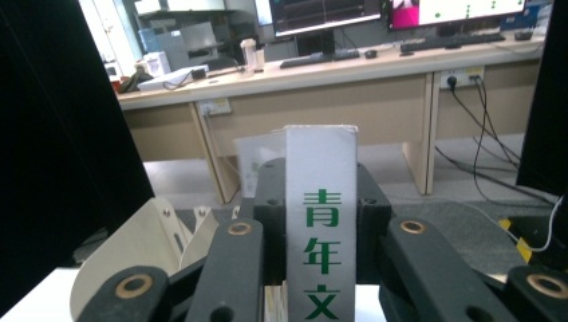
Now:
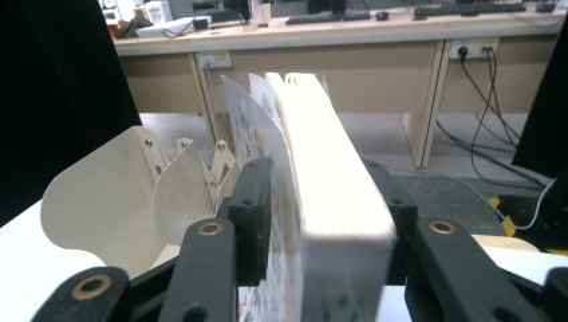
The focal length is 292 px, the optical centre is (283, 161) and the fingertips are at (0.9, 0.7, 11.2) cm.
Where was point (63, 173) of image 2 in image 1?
[93, 255]
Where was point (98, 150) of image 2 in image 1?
[121, 228]
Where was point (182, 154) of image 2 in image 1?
[202, 225]
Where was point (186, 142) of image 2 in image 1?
[204, 211]
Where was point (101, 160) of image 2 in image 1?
[123, 236]
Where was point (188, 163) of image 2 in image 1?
[207, 231]
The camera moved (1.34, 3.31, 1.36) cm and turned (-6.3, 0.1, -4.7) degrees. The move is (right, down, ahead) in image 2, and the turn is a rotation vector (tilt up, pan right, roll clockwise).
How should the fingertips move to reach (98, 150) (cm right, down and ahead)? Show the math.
Match in image 1: (121, 228)
Lens distortion: small
Corrected for the turn = (121, 228) rotated by (6.3, -0.1, 4.7) degrees = (119, 182)
Disparity in y = 182 - 150 = 32 px
Pixels from centre = 182 - 161 = 21 px
Depth = (focal length * move down - pixels from centre * move ahead) / disparity = (292 * 3.31 - 21 * 1.36) / 32 = (966.52 - 28.56) / 32 = 937.96 / 32 = 29.3 cm
Right of the camera ~ -18.8 cm
Down from the camera ~ -1.1 cm
From the fingertips = (right, down, depth) - fingertips = (-18.8, -1.1, 29.3) - (0.9, 0.7, 11.2) = (-19.7, -1.8, 18.1) cm
Would the fingertips close on that exact spot? no
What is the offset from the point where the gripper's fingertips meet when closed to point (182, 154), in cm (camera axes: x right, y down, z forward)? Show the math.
Match in image 1: (202, 225)
Lens distortion: small
Corrected for the turn = (202, 225) rotated by (6.3, -0.1, 4.7) degrees = (199, 185)
Disparity in y = 185 - 154 = 31 px
Pixels from centre = 185 - 161 = 24 px
Depth = (focal length * move down - pixels from centre * move ahead) / disparity = (292 * 3.31 - 24 * 1.36) / 31 = (966.52 - 32.64) / 31 = 933.88 / 31 = 30.1 cm
Right of the camera = (x - centre x) * depth / focal length = (182 - 283) * 30.1 / 292 = -10.4 cm
Down from the camera = (y - centre y) * depth / focal length = (154 - 161) * 30.1 / 292 = -0.7 cm
From the fingertips = (right, down, depth) - fingertips = (-10.4, -0.7, 30.1) - (0.9, 0.7, 11.2) = (-11.3, -1.4, 18.9) cm
Would the fingertips close on that exact spot? no
